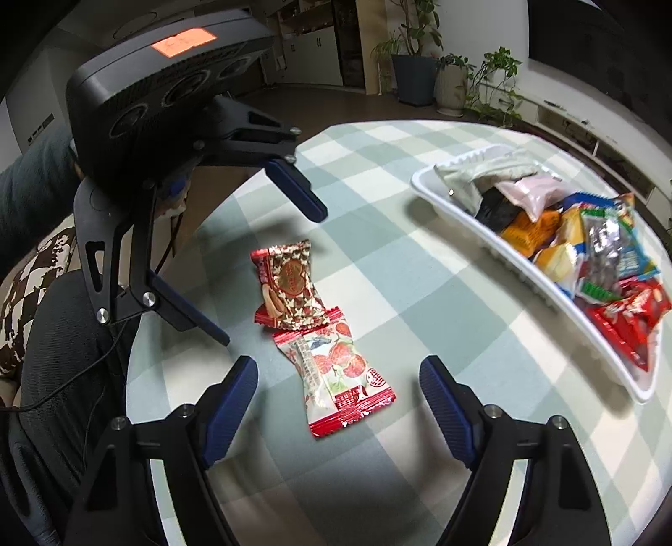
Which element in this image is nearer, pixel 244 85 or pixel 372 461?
pixel 372 461

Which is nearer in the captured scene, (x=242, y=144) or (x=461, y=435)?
(x=461, y=435)

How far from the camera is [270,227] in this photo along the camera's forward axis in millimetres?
224

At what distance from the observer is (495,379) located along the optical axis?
0.12 m

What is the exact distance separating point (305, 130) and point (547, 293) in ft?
6.69

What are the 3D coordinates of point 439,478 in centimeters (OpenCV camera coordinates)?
(5.2, 9.5, 9.7)

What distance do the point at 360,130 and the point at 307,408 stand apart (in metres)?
0.39

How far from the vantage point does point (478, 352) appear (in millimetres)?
134

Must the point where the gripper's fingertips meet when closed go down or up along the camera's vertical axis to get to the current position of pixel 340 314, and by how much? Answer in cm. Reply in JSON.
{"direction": "up", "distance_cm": 2.2}

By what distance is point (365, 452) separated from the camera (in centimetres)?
11.1

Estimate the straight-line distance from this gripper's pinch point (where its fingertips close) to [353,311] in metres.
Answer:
0.04

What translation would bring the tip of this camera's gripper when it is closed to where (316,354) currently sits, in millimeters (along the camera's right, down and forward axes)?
(-11, -2, 5)

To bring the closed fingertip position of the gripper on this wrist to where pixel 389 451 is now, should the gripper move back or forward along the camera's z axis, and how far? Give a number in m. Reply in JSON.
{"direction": "back", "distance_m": 0.019}

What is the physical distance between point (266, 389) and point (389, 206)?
0.18 m

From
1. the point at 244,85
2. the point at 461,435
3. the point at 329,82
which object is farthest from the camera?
the point at 244,85

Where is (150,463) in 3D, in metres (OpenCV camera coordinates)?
(-0.121, 0.113, 0.106)

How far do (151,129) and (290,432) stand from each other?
166 millimetres

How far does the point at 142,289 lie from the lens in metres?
0.10

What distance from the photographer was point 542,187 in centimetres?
14.3

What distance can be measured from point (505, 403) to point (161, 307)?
0.639ft

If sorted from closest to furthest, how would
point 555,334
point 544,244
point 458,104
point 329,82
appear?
point 555,334 < point 544,244 < point 458,104 < point 329,82

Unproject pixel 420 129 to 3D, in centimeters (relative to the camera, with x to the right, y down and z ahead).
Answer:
(13.6, -26.0, 34.0)

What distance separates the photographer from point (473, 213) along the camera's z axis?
0.19 m

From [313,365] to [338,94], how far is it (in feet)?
10.91

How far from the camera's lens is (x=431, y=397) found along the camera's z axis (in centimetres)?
10.1

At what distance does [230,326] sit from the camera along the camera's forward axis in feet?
0.55

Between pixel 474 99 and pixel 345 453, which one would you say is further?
pixel 474 99
